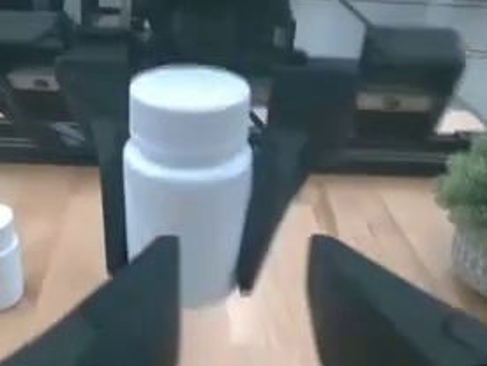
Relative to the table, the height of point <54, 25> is 23.9 cm.
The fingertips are 23.4 cm off the table.
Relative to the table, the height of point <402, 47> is 24.5 cm.
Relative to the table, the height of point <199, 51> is 23.2 cm.
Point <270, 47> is 23.5 cm above the table.
